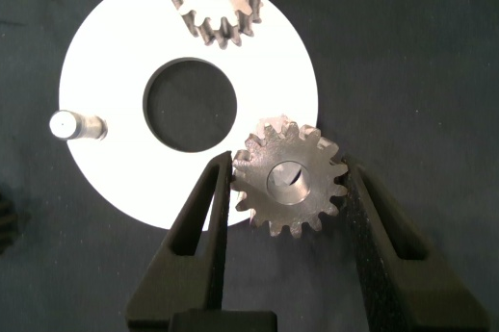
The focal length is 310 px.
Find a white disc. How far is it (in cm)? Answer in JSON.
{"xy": [134, 38], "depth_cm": 16.0}
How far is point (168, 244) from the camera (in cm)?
7.8
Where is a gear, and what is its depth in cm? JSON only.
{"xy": [285, 173], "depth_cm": 12.6}
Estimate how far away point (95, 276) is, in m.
0.18
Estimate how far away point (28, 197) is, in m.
0.17
